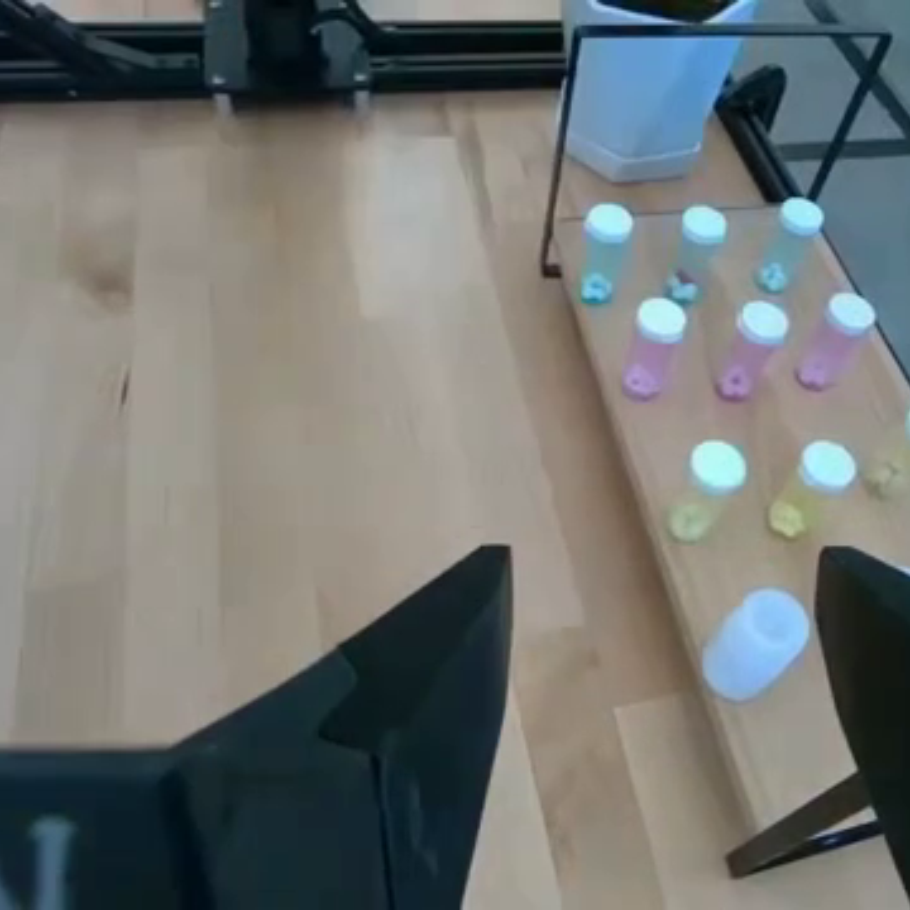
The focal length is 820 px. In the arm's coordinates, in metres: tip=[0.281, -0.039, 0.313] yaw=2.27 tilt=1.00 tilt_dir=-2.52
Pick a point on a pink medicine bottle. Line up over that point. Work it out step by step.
Pink medicine bottle: at (663, 319)
Going straight down, the gripper lands at: (511, 907)
Error right in the image ≈ 0.061 m
Error up in the image ≈ 0.265 m
Image right, in the arm's axes = (cos(yaw), sin(yaw)) = (cos(2.27), sin(2.27)) = (-0.644, 0.765)
Image up, in the arm's axes = (-sin(yaw), cos(yaw)) = (-0.765, -0.644)
Move = error right × image right + error up × image up = 0.061 × (-0.644, 0.765) + 0.265 × (-0.765, -0.644) = (-0.242, -0.124) m
New position = tip + move = (0.281, -0.039) + (-0.242, -0.124) = (0.039, -0.163) m
Distance to move = √((-0.242)² + (-0.124)²) = 0.272 m
Lined up already (within 0.02 m)? 0.272 ≥ 0.02, so no
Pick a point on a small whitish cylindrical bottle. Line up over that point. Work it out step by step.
Small whitish cylindrical bottle: at (820, 481)
Going straight down, the gripper lands at: (511, 907)
Error right in the image ≈ 0.135 m
Error up in the image ≈ 0.171 m
Image right, in the arm's axes = (cos(yaw), sin(yaw)) = (cos(2.27), sin(2.27)) = (-0.644, 0.765)
Image up, in the arm's axes = (-sin(yaw), cos(yaw)) = (-0.765, -0.644)
Move = error right × image right + error up × image up = 0.135 × (-0.644, 0.765) + 0.171 × (-0.765, -0.644) = (-0.218, -0.007) m
New position = tip + move = (0.281, -0.039) + (-0.218, -0.007) = (0.063, -0.046) m
Distance to move = √((-0.218)² + (-0.007)²) = 0.218 m
Lined up already (within 0.02 m)? 0.218 ≥ 0.02, so no
